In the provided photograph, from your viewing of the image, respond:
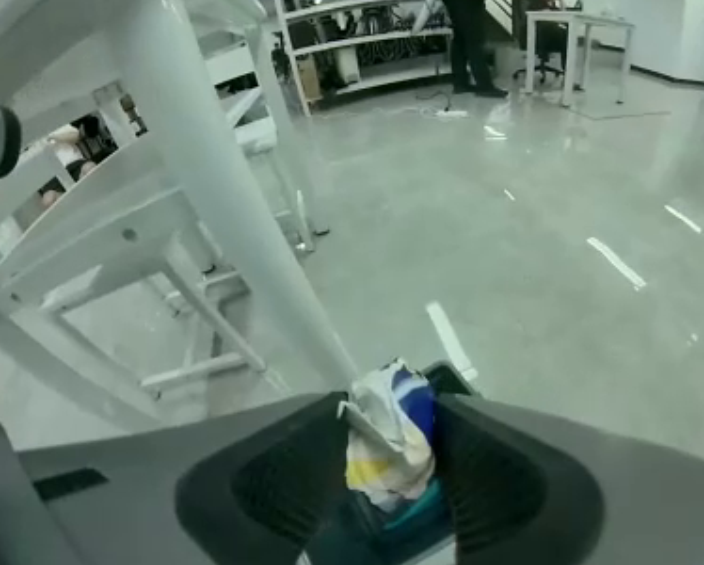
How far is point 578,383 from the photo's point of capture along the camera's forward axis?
19.72 inches

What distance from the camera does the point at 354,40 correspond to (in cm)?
221.3

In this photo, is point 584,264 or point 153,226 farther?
point 584,264

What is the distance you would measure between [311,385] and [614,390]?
72.1cm

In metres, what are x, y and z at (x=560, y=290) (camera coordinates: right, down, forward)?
(0.575, 0.032, 0.666)

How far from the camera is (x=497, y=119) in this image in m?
1.616

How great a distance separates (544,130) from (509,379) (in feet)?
5.390

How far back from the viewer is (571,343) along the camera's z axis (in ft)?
1.850

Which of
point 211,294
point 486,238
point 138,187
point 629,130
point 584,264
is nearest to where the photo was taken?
point 138,187

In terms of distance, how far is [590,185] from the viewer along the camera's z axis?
930 mm

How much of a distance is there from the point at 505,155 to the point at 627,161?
0.687 m

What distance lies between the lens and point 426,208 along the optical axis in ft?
3.515

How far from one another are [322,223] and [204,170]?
2.956ft

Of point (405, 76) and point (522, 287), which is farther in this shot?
point (405, 76)

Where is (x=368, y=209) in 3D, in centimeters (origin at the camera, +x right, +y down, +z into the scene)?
(6.4, -30.2, 115.5)

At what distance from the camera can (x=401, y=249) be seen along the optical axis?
942 millimetres

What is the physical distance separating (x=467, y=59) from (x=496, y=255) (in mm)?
2309

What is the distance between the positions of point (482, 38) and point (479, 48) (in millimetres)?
99

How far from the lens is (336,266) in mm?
967

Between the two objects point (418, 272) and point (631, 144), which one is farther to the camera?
point (631, 144)

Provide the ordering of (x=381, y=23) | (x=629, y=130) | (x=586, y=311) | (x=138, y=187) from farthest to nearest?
(x=381, y=23)
(x=629, y=130)
(x=586, y=311)
(x=138, y=187)

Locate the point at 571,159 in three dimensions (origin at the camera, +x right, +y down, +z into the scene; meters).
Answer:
(1.093, -0.614, 1.094)

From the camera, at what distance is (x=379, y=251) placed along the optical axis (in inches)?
37.89
